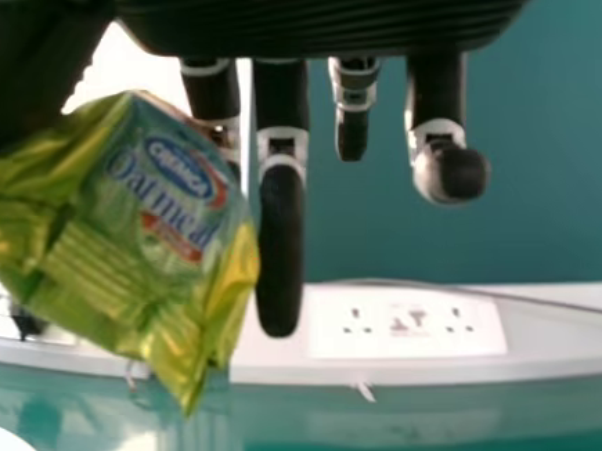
Prompt: Less than 130 centimeters between the lens and point column 489, row 147?
Response: yes

Prompt: Verify: point column 491, row 205 has smaller depth from the camera than point column 359, row 374.
Response: no

Prompt: Tell me if point column 377, row 367 is nearer to the camera than 110 centimeters.
Response: yes

Prompt: What's the camera's distance to point column 433, row 360?
Response: ~55.5 centimeters

